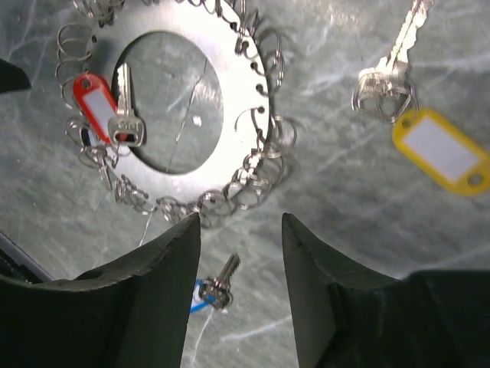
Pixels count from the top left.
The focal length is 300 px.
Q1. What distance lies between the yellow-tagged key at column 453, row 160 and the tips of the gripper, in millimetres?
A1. 101

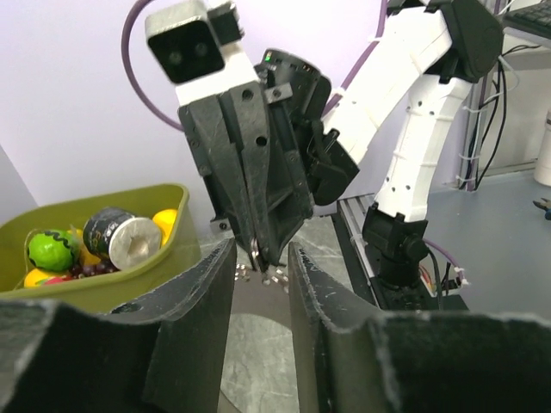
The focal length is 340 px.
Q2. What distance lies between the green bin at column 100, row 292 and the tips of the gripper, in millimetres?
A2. 419

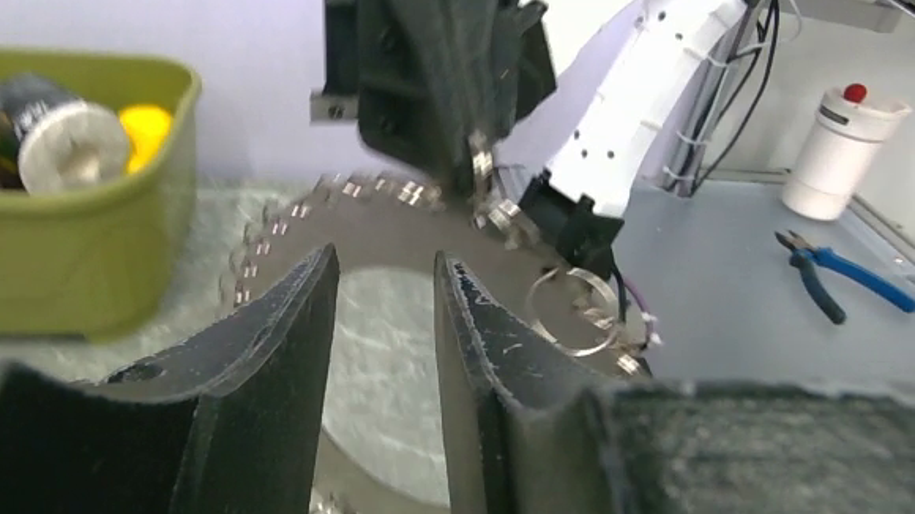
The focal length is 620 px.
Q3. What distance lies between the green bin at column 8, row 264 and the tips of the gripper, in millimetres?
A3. 420

